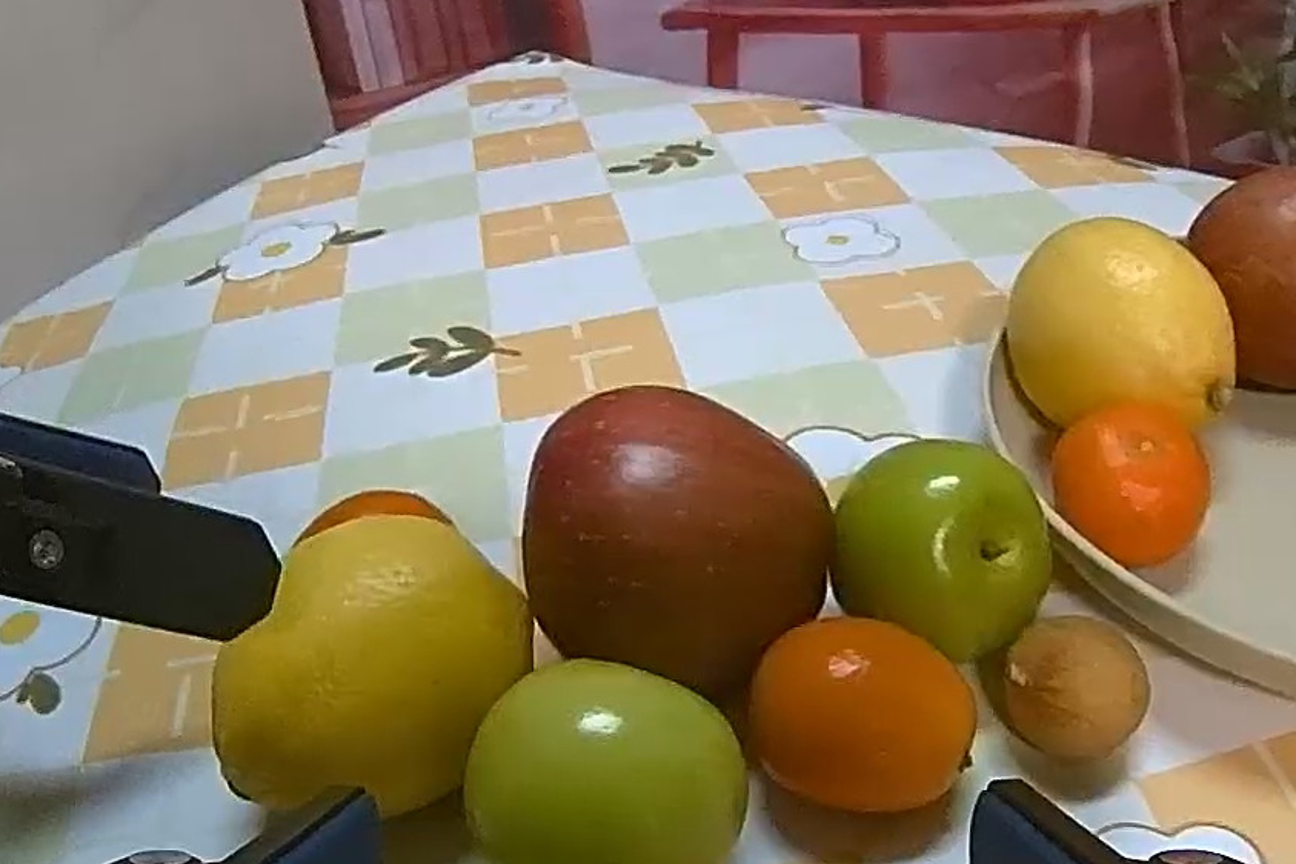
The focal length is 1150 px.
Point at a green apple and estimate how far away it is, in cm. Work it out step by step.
Position in the image: (603, 787)
Edges: (470, 748), (736, 845)
Apparent size = sqrt((736 - 470)^2 + (845 - 748)^2) = 283 px
Real size: about 4.5 cm
Depth = focal length * real size / apparent size = 1150 * 4.5 / 283 = 18.3 cm
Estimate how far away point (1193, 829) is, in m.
0.195
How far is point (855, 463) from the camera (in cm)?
29.7
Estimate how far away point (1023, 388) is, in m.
0.277
